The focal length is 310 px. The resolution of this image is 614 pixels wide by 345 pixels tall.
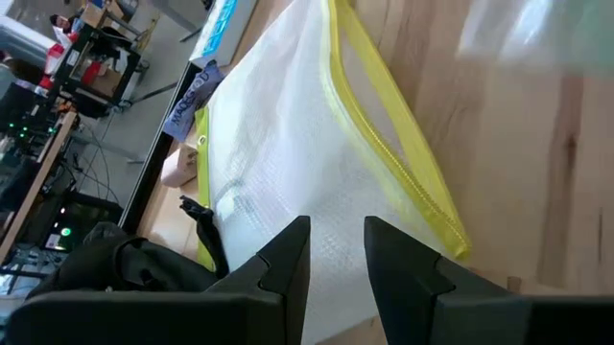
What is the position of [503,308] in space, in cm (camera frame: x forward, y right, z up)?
(4.2, 2.6, -1.8)

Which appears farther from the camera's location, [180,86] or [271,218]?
[180,86]

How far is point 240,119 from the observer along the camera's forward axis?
0.307 metres

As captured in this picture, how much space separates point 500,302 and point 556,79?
17.1cm

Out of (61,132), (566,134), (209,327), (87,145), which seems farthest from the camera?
(87,145)

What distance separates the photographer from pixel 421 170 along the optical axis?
18.3 centimetres

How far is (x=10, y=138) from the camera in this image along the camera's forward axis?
2.721 m

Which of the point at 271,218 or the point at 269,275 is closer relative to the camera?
the point at 269,275

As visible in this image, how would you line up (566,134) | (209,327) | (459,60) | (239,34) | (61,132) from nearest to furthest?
(209,327)
(566,134)
(459,60)
(239,34)
(61,132)

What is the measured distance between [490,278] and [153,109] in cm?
386.2

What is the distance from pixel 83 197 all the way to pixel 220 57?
3.041 m

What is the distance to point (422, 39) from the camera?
230 mm

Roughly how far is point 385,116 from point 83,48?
4460 millimetres

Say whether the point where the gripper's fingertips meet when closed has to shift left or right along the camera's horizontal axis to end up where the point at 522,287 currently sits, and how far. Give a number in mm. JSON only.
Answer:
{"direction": "right", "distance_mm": 86}

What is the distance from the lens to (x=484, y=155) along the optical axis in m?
0.171

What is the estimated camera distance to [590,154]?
14.0 centimetres

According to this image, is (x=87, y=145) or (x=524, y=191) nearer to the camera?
(x=524, y=191)

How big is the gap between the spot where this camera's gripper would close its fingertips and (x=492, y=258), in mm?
92

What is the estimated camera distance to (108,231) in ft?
1.430

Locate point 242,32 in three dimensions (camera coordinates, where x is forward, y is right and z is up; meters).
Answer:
(0.457, -0.099, 0.212)

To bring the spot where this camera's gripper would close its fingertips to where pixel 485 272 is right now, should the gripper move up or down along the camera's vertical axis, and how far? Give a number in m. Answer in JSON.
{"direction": "down", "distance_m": 0.029}

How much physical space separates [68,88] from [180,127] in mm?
4080

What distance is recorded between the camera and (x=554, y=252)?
13.6 centimetres

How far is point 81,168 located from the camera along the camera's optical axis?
2.951 meters

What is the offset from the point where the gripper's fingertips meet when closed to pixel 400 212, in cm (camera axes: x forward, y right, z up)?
(6.4, 4.1, -0.2)

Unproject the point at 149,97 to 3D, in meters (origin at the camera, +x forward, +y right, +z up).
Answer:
(3.762, -1.949, 0.952)

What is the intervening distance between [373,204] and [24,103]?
3.813 m
